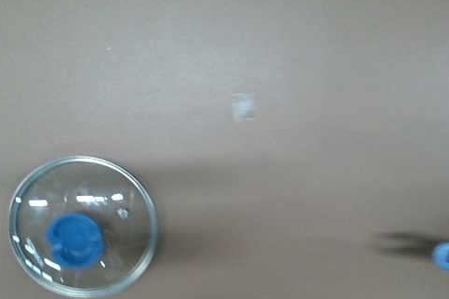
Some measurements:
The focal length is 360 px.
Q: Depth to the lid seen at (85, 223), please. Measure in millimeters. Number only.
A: 386
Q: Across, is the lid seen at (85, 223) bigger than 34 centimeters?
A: No.
